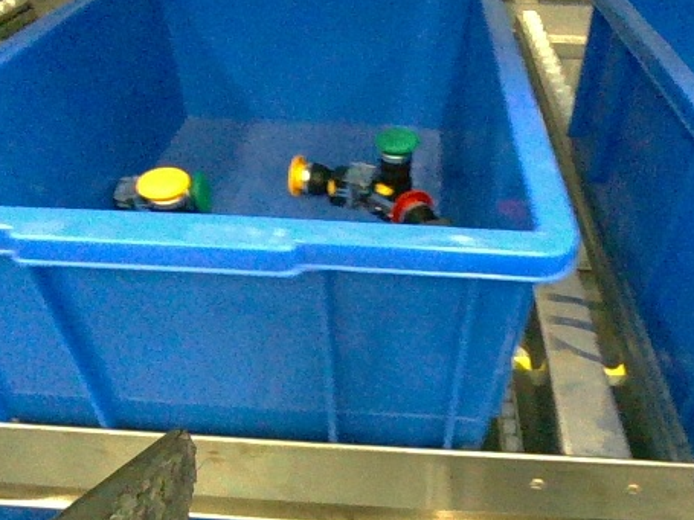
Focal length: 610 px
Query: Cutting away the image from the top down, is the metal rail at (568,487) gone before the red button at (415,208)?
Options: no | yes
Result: no
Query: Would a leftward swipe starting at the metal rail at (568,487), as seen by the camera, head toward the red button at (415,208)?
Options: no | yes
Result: yes
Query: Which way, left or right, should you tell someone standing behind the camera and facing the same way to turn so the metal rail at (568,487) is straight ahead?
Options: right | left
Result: right
